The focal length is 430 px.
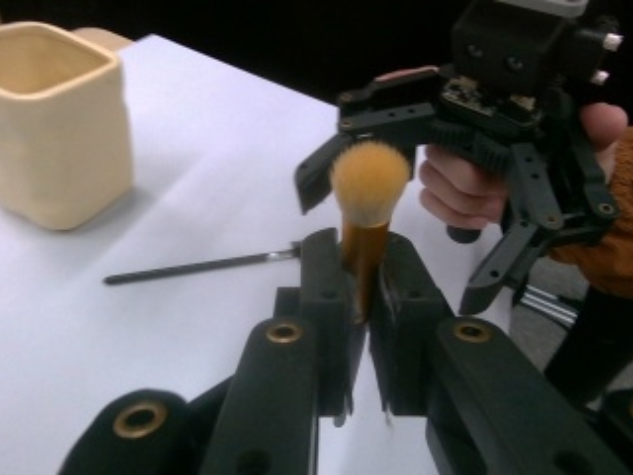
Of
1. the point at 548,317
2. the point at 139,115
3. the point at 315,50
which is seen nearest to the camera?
the point at 139,115

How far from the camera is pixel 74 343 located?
0.252m

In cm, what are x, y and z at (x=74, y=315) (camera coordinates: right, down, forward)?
(-15.1, 4.9, 26.3)

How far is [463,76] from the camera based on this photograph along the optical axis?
0.722 ft

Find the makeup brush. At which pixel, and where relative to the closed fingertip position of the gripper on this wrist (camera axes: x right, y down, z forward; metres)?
[368,187], offset (-0.001, -0.015, -0.040)

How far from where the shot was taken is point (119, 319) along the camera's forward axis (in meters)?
0.269

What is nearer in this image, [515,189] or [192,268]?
[515,189]

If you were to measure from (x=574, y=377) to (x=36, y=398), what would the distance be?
51.5 centimetres

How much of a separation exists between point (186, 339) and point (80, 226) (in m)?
0.124

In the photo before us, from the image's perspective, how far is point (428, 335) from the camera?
74mm

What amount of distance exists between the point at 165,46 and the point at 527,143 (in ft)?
1.584

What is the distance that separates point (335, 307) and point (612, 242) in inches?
10.65

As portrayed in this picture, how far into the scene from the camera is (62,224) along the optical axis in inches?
11.60

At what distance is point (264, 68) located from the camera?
93.7 cm

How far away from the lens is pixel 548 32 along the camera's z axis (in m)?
0.181

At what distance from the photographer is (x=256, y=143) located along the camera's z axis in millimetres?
432

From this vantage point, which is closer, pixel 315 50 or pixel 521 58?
pixel 521 58

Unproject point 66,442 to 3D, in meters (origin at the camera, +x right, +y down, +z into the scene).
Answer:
(-0.128, 0.105, 0.215)
